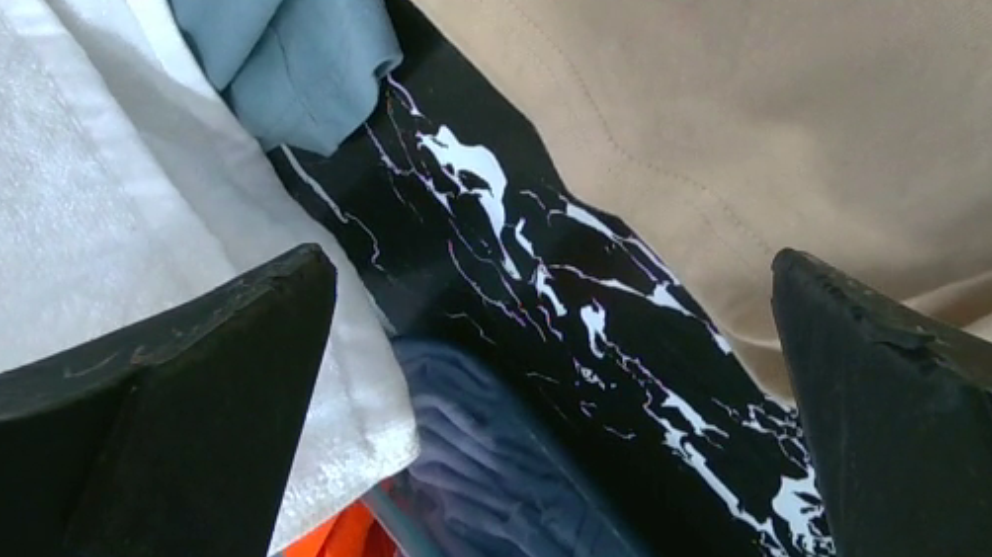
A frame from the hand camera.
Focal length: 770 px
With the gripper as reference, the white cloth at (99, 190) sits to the left.
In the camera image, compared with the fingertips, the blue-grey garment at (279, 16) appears higher.
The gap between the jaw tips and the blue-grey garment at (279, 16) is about 17.1 centimeters.
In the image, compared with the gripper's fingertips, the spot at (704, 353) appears lower.
